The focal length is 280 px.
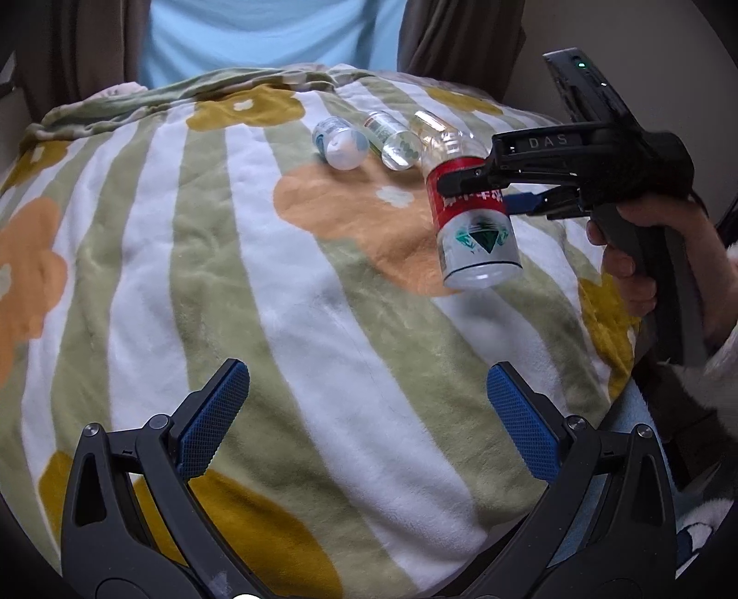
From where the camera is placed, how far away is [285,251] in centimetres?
25.0

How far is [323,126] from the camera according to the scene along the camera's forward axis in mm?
345

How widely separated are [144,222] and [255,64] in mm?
905

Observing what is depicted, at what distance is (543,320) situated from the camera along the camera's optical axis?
236 mm

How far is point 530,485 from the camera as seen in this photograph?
0.451 feet

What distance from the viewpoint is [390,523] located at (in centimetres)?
11.9

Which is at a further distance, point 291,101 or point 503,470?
point 291,101

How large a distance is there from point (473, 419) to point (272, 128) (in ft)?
1.642

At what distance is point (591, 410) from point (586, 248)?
27.1 centimetres

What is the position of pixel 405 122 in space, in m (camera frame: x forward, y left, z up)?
(0.500, -0.074, 0.328)

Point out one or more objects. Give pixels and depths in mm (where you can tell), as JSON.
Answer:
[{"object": "cup", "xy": [471, 217], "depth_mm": 183}, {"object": "blanket", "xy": [231, 277], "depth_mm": 224}, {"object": "blue-labelled bottle", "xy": [342, 145], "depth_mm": 333}, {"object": "clear bottle", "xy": [392, 143]}]

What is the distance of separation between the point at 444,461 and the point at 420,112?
50.5cm

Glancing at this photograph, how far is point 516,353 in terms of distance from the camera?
21.2 centimetres

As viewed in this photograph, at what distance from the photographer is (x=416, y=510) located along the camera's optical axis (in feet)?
0.411

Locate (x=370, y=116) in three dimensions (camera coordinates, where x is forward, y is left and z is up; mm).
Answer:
(389, -3, 265)

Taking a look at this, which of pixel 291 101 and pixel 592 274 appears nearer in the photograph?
pixel 592 274

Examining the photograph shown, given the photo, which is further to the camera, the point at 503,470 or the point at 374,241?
the point at 374,241

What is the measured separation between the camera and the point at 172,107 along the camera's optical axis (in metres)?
0.437
